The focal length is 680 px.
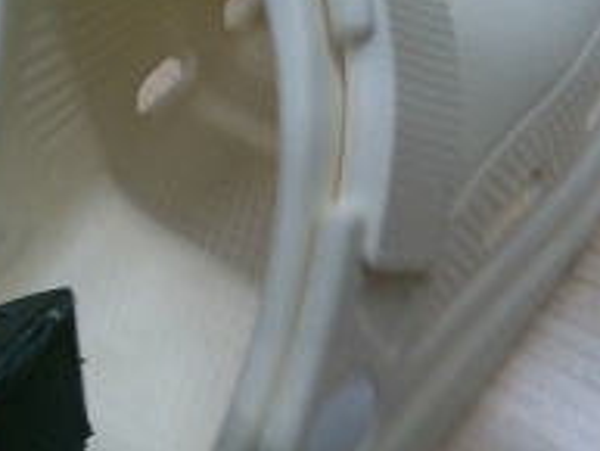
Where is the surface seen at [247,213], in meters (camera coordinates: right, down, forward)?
(-0.014, -0.003, 0.176)

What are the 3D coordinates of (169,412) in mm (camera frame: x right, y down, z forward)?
(-30, 43, 154)

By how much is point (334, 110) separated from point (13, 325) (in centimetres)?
4.5

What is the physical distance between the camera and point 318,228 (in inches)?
2.97

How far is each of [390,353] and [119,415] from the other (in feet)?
0.305

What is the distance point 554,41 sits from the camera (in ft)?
0.370

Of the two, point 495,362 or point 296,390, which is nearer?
point 296,390

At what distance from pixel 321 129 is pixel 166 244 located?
0.349 ft

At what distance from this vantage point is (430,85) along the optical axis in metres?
0.081

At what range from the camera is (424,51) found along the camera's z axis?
0.080 metres

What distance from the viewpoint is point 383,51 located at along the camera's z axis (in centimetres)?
7.6

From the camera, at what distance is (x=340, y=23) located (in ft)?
0.249

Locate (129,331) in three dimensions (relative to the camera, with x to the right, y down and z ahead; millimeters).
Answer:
(-42, 26, 166)

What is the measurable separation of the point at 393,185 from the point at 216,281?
0.101 metres

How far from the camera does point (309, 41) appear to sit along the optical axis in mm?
76

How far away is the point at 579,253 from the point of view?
15.4 centimetres

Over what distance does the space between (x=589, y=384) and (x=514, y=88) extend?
6.8 centimetres

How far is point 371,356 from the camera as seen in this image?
0.273 ft

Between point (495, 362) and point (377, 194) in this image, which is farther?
point (495, 362)
